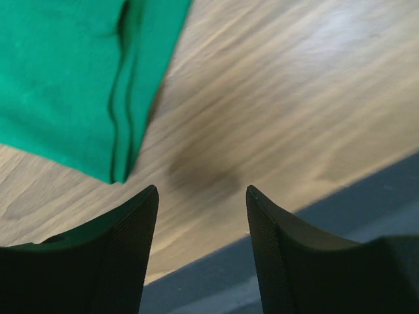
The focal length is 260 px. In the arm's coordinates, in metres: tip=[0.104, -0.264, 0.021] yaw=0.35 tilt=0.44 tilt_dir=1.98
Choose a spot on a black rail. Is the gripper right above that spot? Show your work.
Black rail: pixel (366, 196)
Where the gripper would land: (202, 177)
Error right in the image ≈ 0.106 m
Error up in the image ≈ -0.015 m
Image right, in the arm's axes = (cos(yaw), sin(yaw)) = (cos(0.35), sin(0.35)) = (0.939, 0.343)
Image up, in the arm's axes = (-sin(yaw), cos(yaw)) = (-0.343, 0.939)
Move = error right × image right + error up × image up = 0.106 × (0.939, 0.343) + (-0.015) × (-0.343, 0.939) = (0.105, 0.022) m
Target = tip + move = (0.104, -0.264) + (0.105, 0.022) = (0.209, -0.242) m
Length of the move = √(0.105² + 0.022²) = 0.107 m
Lined up (within 0.02 m)? 0.107 ≥ 0.02, so no
